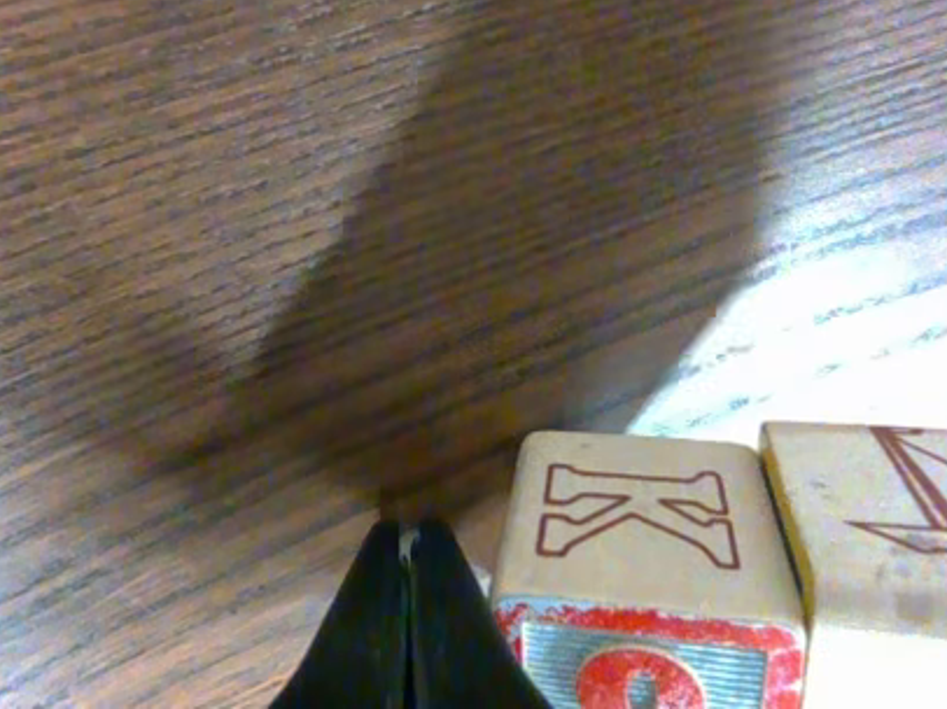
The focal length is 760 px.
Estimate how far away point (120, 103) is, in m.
0.072
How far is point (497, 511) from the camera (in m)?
0.104
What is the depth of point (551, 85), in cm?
8.8
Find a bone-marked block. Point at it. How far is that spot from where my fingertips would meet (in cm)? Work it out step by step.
Where the fingertips would meet: at (412, 558), depth ≈ 9.5 cm
Bone-marked block: at (642, 593), depth ≈ 7.3 cm
Ahead = object depth - fingertip depth = 7.3 - 9.5 = -2.2 cm
Right of the fingertips ≈ 2.3 cm
Down from the fingertips ≈ -0.4 cm
Distance = √(ahead² + right² + down²) = √((-2.2)² + 2.3² + (-0.4)²) = 3.2 cm
